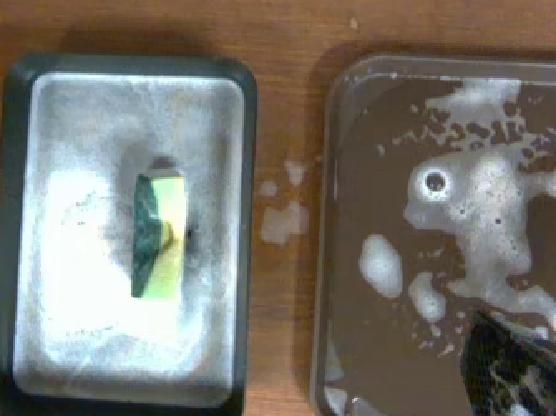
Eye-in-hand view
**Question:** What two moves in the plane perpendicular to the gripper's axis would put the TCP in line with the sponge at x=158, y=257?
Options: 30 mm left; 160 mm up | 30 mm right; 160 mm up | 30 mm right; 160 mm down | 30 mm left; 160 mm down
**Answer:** 30 mm left; 160 mm down

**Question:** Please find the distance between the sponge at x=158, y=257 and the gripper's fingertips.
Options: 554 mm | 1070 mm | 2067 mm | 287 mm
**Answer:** 287 mm

